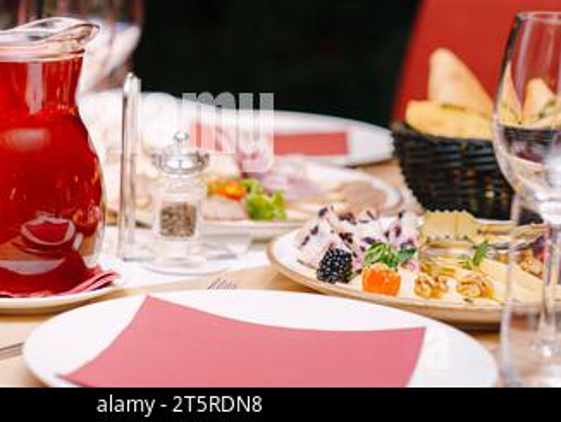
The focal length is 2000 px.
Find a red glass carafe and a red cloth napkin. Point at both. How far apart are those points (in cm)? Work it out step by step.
Red glass carafe: pixel (12, 161), depth ≈ 128.6 cm
Red cloth napkin: pixel (248, 355), depth ≈ 118.6 cm
Difference across the image ≈ 18.8 cm
Depth difference = 128.6 - 118.6 = 10.0 cm
Straight-line distance = √(difference across the image² + depth difference²) = √(18.8² + 10.0²) = 21.3 cm
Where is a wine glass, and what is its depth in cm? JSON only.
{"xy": [121, 2], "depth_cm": 186.6}
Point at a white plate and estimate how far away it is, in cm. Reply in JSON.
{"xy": [260, 307], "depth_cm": 127.5}
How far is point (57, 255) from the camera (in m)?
1.298
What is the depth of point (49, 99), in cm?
129.9
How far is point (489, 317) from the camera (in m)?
1.258
